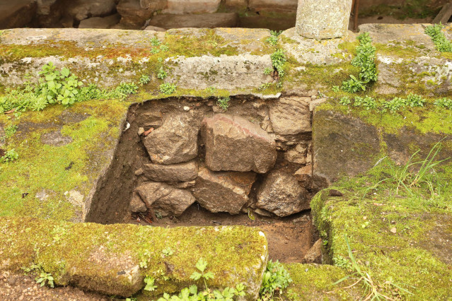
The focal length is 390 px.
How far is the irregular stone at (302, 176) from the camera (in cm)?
448.0
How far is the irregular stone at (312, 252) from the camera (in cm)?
330.3
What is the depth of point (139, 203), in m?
4.656
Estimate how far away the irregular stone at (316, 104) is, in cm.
421.9
